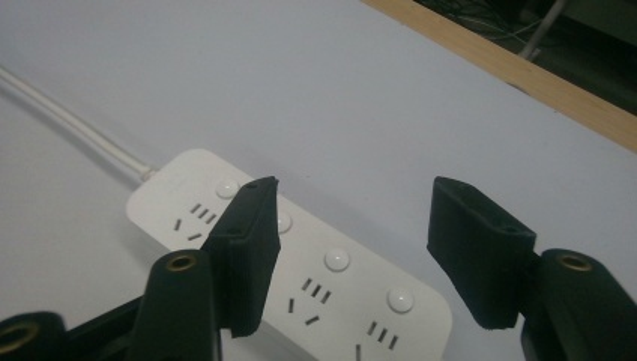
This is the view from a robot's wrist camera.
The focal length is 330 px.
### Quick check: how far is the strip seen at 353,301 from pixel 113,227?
~16.8 centimeters

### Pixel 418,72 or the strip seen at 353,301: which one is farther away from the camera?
pixel 418,72

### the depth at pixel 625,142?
~32.1 centimeters

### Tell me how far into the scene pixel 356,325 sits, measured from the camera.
~17.0 centimeters

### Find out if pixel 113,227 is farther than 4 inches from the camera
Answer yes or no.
yes

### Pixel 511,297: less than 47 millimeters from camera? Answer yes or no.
no

